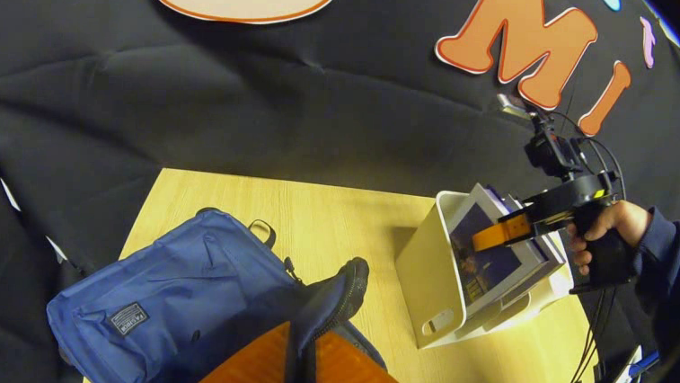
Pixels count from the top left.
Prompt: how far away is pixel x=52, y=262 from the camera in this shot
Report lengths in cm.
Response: 42.8

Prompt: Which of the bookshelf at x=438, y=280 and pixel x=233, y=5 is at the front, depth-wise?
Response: pixel x=233, y=5

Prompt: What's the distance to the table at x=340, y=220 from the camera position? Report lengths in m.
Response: 0.617

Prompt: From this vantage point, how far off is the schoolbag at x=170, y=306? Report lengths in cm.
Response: 26.3

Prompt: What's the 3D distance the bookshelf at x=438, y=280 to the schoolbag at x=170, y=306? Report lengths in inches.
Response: 15.2

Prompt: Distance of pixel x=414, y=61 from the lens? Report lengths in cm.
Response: 41.2

